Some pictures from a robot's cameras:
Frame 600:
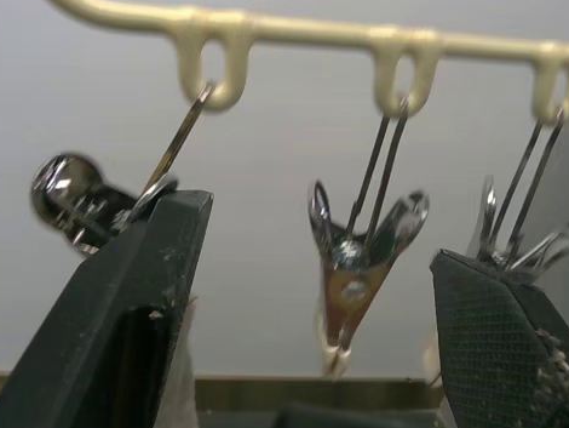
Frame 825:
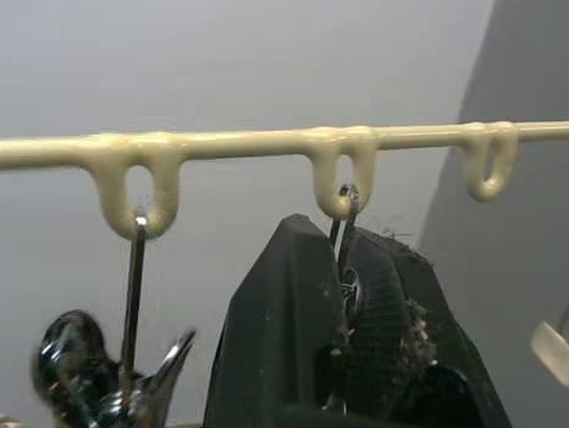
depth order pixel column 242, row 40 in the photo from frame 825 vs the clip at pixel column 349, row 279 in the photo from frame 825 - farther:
pixel column 242, row 40 in the photo from frame 825
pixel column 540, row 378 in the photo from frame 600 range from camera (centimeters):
6.7
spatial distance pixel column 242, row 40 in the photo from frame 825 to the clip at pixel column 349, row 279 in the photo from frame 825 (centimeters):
71.4
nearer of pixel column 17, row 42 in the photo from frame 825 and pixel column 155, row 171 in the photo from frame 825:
pixel column 155, row 171 in the photo from frame 825
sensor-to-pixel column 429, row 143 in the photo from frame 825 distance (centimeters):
11.8
